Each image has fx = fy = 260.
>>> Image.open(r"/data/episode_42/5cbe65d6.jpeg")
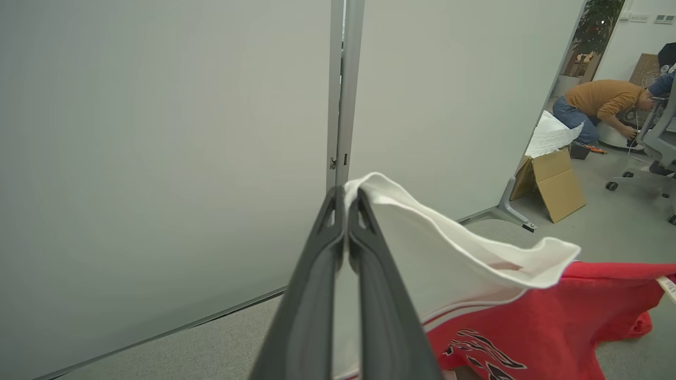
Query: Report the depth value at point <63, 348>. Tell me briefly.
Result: Around 0.477 metres.
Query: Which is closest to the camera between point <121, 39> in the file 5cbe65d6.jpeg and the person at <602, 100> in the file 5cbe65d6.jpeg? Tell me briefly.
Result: Point <121, 39> in the file 5cbe65d6.jpeg.
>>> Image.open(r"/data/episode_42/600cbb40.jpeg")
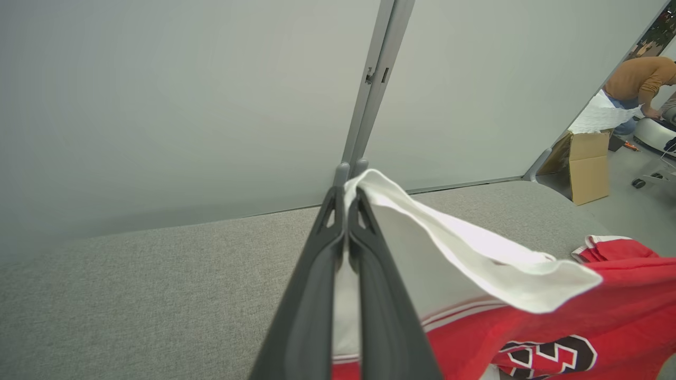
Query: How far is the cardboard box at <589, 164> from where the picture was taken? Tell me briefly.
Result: I'd say 1.024 metres.
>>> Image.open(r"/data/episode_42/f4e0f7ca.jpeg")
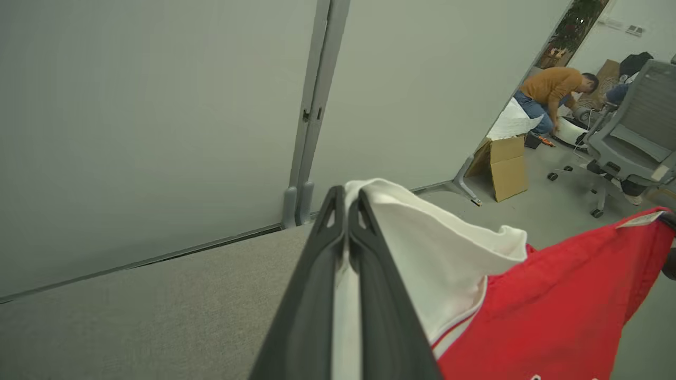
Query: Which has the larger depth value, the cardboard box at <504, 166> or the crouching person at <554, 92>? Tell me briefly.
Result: The crouching person lies farther out.
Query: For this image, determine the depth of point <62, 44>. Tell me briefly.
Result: 0.290 metres, roughly.
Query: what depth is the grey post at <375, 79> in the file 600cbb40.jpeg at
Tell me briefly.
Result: That's 0.481 metres.
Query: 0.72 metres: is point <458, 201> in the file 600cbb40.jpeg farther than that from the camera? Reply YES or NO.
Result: NO
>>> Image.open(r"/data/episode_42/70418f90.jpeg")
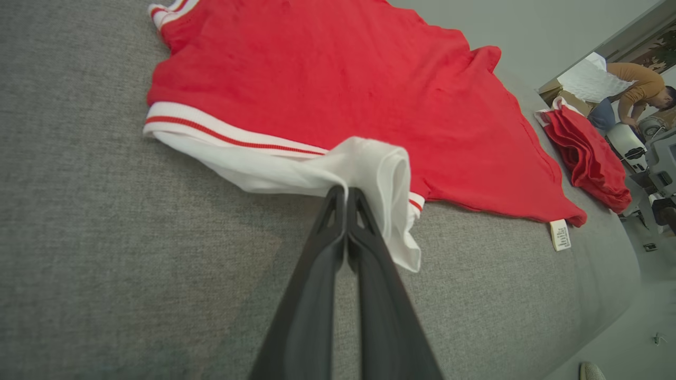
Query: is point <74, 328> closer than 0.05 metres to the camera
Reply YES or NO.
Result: NO
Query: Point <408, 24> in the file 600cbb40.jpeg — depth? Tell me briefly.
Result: About 0.429 metres from the camera.
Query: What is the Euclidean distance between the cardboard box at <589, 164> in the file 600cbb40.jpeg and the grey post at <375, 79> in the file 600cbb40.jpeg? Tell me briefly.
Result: About 1.124 metres apart.
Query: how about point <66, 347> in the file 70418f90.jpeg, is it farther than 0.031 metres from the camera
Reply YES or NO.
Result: YES
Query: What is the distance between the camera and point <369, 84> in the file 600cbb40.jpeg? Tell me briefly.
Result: 0.482 metres.
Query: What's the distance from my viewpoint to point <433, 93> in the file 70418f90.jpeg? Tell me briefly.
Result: Roughly 0.234 metres from the viewpoint.
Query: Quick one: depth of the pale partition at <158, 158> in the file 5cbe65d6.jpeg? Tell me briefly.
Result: The pale partition at <158, 158> in the file 5cbe65d6.jpeg sits about 0.408 metres away.
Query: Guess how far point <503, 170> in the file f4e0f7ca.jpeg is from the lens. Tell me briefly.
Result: About 1.228 metres.
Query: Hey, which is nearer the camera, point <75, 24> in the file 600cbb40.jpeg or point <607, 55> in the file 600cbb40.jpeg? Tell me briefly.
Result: Point <75, 24> in the file 600cbb40.jpeg, by the look of it.
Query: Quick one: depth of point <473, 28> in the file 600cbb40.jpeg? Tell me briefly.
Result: The camera is 0.476 metres from point <473, 28> in the file 600cbb40.jpeg.
